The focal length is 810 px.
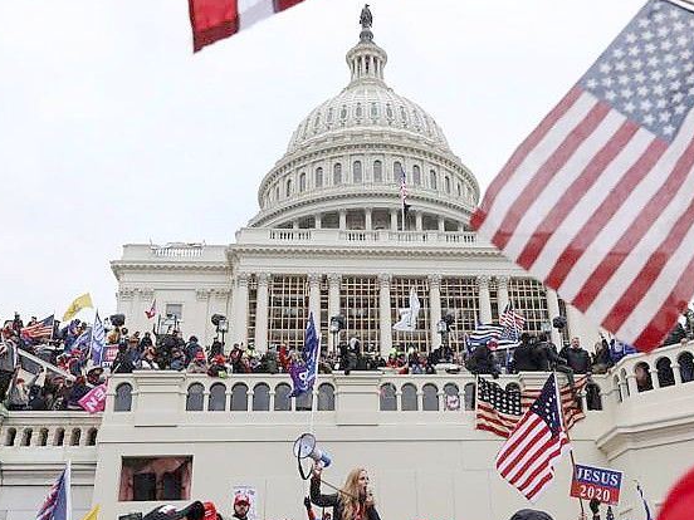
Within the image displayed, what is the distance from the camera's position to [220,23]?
5.31 metres

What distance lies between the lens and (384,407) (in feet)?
57.5

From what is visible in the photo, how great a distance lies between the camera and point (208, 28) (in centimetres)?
531

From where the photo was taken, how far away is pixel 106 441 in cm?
1649

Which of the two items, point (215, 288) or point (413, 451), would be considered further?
point (215, 288)

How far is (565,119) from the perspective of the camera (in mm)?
5301

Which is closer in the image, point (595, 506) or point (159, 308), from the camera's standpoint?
point (595, 506)

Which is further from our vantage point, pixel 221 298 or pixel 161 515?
pixel 221 298

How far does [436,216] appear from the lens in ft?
258

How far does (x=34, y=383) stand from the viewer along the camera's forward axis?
883 inches

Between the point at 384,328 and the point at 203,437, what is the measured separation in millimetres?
39424

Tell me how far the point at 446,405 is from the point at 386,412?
1.35 metres

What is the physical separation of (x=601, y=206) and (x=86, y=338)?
96.5 ft

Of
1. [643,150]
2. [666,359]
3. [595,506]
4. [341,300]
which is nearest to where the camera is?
[643,150]

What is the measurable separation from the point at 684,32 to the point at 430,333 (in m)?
51.5

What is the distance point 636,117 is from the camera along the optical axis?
5.17 m

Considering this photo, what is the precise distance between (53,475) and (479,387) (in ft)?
28.5

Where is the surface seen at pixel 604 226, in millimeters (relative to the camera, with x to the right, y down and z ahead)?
(1601, -207, 5002)

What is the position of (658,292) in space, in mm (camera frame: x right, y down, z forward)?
(1829, 189, 4719)

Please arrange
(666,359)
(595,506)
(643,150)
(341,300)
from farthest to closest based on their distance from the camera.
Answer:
1. (341,300)
2. (666,359)
3. (595,506)
4. (643,150)

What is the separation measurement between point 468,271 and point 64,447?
43801 mm

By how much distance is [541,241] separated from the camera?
5047 mm

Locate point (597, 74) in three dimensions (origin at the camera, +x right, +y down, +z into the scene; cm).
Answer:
(167, -124, 536)
